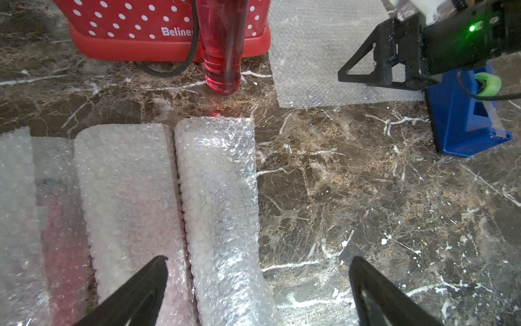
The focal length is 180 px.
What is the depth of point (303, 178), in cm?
27.1
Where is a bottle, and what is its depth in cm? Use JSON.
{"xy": [221, 15], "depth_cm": 17.6}
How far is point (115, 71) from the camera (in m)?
0.267
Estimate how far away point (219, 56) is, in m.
0.218
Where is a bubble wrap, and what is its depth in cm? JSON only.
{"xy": [214, 141], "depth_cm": 20.1}
